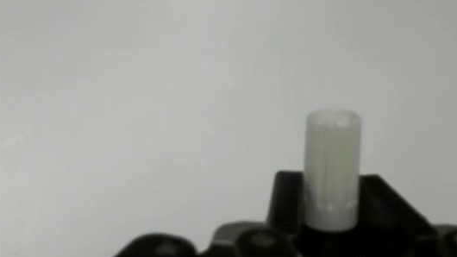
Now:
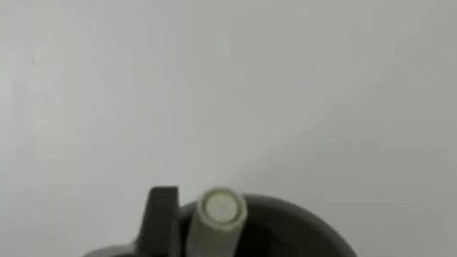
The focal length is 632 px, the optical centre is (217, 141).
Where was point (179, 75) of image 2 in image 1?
hidden
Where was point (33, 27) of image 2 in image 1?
[12, 220]
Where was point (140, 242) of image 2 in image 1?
on the gripper
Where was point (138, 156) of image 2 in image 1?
out of view
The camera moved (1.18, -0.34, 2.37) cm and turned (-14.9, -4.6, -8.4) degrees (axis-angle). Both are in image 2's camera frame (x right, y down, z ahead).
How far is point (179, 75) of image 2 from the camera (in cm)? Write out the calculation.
In image 1: hidden, so can't triangulate
Estimated depth ≈ 31.5 cm
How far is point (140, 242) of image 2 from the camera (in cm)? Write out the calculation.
In image 1: it moves with the camera, so can't triangulate
Estimated depth ≈ 13.0 cm
